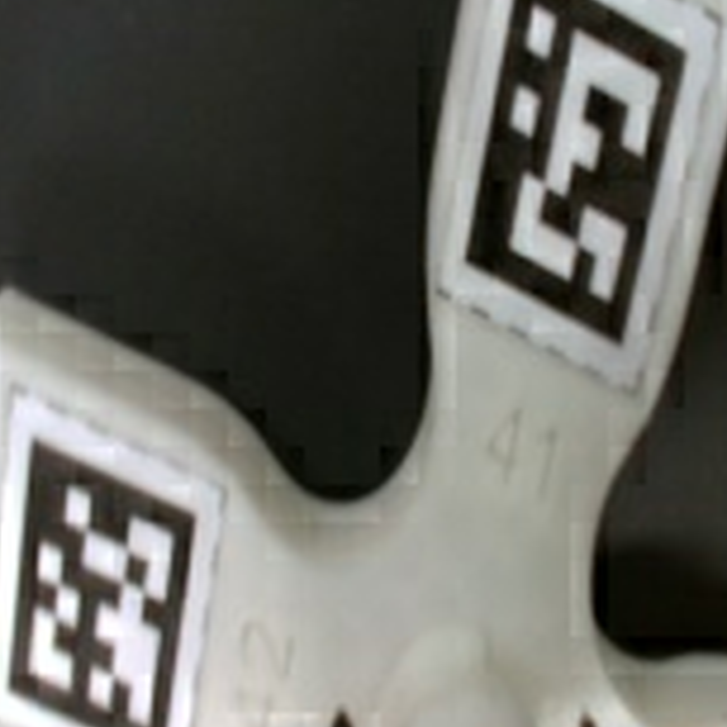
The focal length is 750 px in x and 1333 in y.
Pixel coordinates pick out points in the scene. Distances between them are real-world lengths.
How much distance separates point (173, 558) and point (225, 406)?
0.013 m

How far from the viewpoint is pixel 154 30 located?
0.321ft

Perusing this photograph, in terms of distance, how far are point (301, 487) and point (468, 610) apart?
29 millimetres

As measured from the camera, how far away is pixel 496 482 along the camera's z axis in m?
0.088

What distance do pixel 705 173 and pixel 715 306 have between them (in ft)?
0.057

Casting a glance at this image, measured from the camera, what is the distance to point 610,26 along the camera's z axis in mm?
86

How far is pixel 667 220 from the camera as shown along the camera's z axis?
0.088m

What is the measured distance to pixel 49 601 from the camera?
9.7cm

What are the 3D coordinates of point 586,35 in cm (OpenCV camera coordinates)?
(2.6, -2.1, 8.6)

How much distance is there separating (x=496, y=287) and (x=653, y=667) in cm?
3.9

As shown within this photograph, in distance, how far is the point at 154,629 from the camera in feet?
0.314

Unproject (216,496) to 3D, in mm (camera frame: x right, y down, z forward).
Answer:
(-18, 9, 94)

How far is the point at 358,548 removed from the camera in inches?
3.37

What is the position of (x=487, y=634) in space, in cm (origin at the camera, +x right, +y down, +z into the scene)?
(1.4, 1.8, 8.5)

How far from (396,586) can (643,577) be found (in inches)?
1.64

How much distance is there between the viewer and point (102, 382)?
0.095 m

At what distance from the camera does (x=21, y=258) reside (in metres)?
0.102

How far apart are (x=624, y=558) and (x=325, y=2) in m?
0.060
